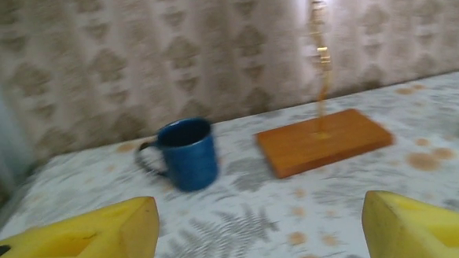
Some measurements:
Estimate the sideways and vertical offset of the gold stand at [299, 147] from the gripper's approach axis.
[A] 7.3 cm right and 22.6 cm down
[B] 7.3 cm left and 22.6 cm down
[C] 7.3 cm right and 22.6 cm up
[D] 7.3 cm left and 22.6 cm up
A

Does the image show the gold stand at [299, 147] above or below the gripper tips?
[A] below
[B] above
B

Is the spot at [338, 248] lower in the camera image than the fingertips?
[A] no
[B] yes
B

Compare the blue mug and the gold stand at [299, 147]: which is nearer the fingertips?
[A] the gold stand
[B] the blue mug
B

